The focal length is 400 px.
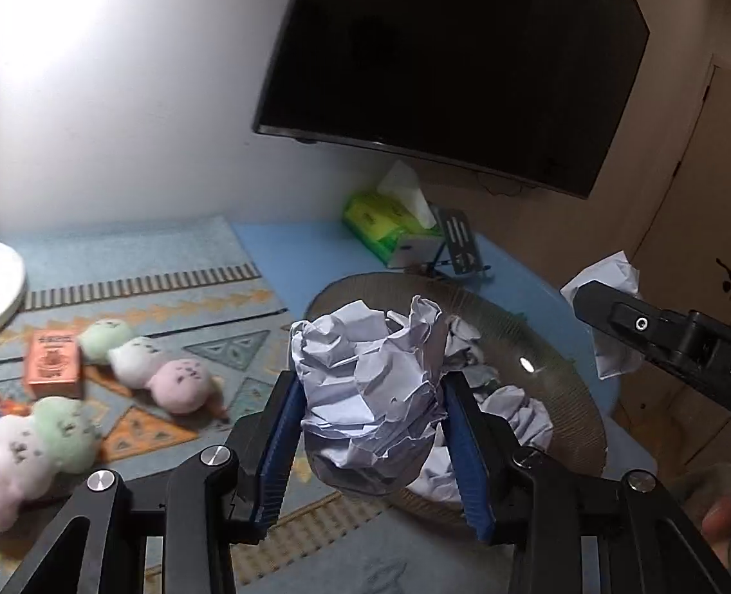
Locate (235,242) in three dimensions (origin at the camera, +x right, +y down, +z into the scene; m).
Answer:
(-0.155, -0.063, 0.451)

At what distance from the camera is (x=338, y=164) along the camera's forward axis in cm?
54.1

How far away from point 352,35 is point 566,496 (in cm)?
38.9

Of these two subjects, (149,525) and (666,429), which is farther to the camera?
(666,429)

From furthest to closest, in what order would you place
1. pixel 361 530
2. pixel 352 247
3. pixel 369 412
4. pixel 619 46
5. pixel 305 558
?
1. pixel 619 46
2. pixel 352 247
3. pixel 361 530
4. pixel 305 558
5. pixel 369 412

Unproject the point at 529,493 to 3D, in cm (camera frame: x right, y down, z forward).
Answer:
(3.3, 4.0, 6.8)

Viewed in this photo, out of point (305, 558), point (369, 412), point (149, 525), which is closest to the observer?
point (149, 525)

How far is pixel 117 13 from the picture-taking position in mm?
250

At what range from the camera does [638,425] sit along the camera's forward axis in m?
1.559

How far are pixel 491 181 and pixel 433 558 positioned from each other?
72.1cm

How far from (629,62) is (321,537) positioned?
107.8cm

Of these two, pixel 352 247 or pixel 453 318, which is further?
pixel 352 247

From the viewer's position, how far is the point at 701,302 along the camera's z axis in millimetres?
1632

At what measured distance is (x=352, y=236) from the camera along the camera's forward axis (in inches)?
22.94

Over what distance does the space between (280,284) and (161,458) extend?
242mm

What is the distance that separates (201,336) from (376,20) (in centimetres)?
34.2

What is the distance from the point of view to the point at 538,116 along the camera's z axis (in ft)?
1.893

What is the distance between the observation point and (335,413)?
0.093m

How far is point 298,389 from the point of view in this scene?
10.3cm

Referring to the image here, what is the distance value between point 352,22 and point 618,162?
4.205ft

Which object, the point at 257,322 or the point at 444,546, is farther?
the point at 257,322

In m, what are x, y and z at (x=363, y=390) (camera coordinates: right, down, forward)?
(-0.001, 0.021, 0.090)

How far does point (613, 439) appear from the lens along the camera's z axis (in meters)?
0.375
